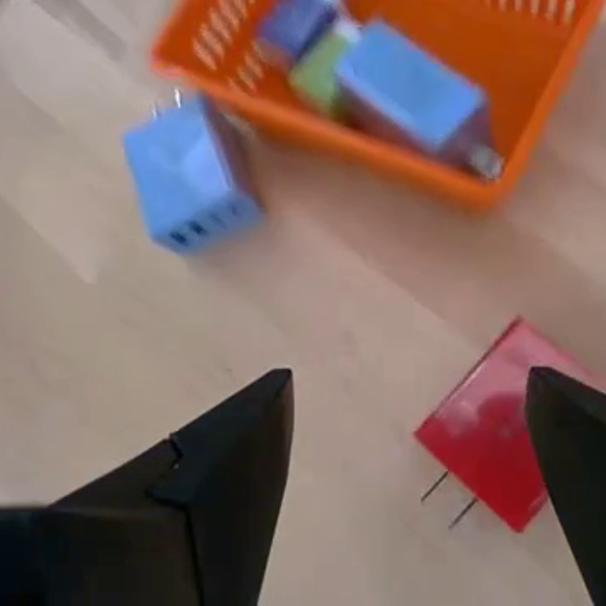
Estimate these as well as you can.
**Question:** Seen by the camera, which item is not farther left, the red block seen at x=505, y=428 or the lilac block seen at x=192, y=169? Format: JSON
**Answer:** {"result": "the red block"}

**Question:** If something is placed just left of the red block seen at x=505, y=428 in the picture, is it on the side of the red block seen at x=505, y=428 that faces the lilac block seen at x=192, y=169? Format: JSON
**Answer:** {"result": "yes"}

